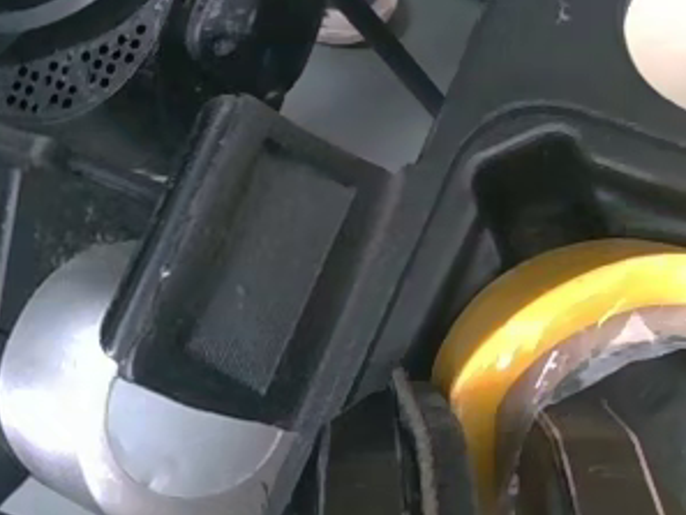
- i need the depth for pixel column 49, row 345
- It's about 25.4 centimetres away.
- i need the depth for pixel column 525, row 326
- It's about 8.6 centimetres away.
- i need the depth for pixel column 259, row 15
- It's about 24.8 centimetres away.
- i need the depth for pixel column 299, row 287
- It's about 10.5 centimetres away.
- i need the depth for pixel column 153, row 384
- It's about 9.9 centimetres away.
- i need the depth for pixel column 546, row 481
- It's about 8.0 centimetres away.
